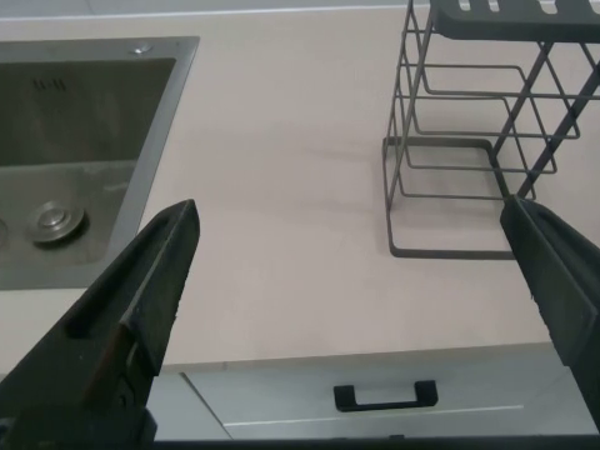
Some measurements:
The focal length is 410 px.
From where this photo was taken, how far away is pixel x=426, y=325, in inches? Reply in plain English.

The camera is separated from pixel x=426, y=325 by 11 inches.

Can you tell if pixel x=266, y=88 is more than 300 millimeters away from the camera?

yes

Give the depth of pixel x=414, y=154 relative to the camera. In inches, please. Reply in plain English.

From the viewpoint of this photo, pixel x=414, y=154 is 16 inches away.

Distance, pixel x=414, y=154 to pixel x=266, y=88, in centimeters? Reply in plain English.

From pixel x=414, y=154 to pixel x=266, y=88 it is 20 centimeters.

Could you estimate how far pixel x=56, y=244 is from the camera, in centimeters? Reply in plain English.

The range from the camera to pixel x=56, y=244 is 58 centimeters.

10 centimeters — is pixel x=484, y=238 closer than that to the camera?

no

